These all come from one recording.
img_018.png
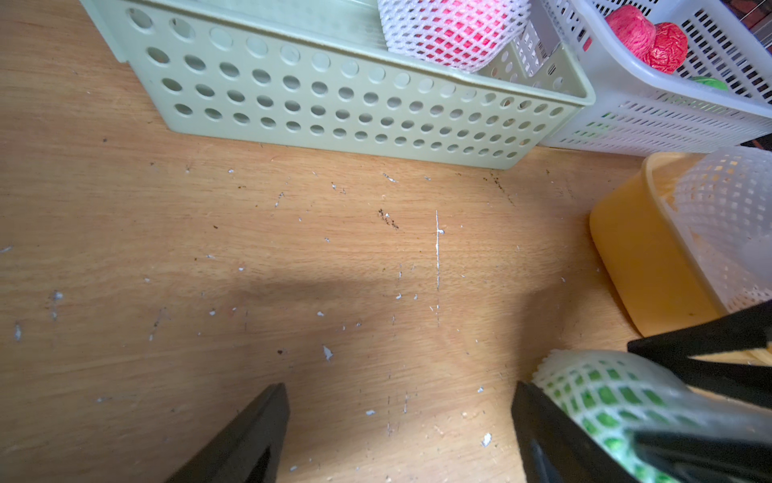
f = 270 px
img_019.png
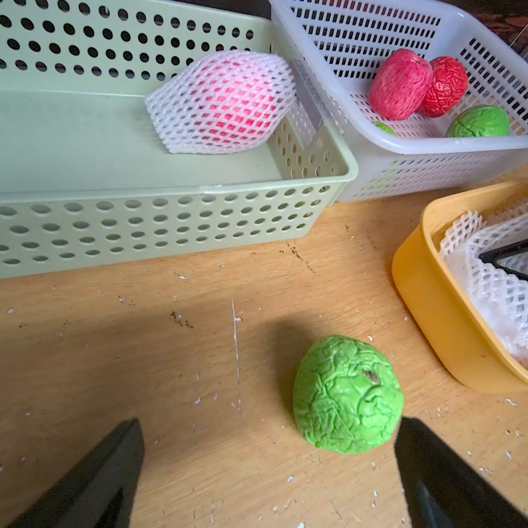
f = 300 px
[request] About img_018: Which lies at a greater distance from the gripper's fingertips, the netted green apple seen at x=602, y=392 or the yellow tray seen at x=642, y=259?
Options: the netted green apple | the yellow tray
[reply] the yellow tray
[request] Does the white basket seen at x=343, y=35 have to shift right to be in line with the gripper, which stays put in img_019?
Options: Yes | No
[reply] No
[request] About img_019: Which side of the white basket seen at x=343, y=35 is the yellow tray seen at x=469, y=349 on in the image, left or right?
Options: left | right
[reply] right
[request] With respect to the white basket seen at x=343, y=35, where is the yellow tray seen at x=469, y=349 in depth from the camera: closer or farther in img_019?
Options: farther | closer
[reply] closer
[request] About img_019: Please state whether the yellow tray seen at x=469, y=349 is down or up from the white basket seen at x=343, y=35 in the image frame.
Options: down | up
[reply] down
